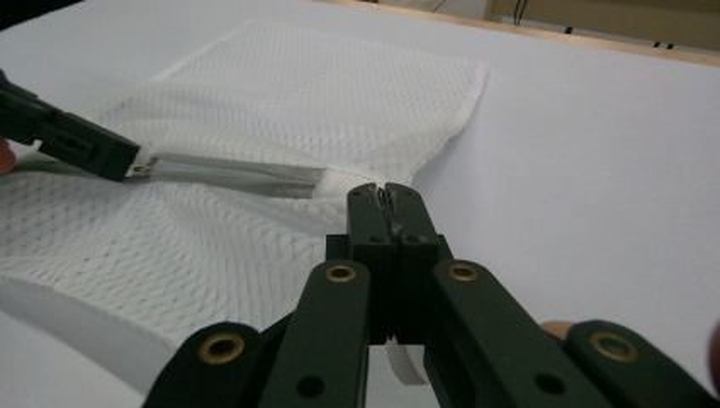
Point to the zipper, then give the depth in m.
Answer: <247, 177>, 0.222 metres
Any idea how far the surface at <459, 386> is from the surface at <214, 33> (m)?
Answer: 0.467 metres
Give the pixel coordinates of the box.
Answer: box not found
